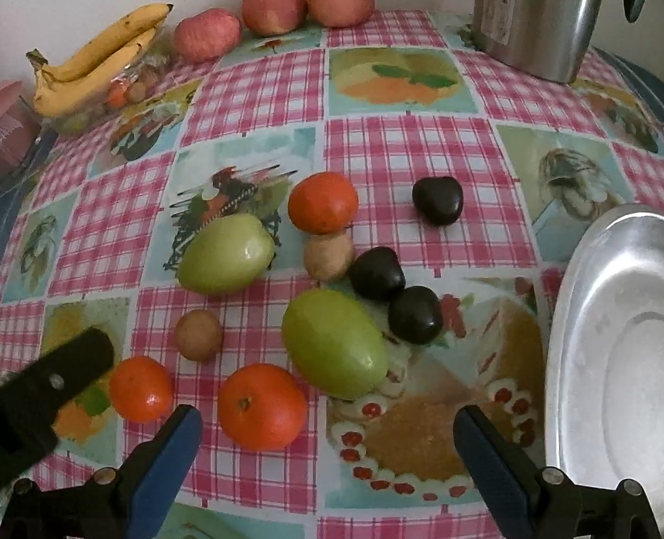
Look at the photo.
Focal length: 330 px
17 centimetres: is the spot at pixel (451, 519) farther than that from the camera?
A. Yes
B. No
B

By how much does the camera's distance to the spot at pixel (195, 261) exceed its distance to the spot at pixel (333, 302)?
2.1 centimetres

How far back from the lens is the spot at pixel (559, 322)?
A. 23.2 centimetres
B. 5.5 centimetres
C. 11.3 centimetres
C

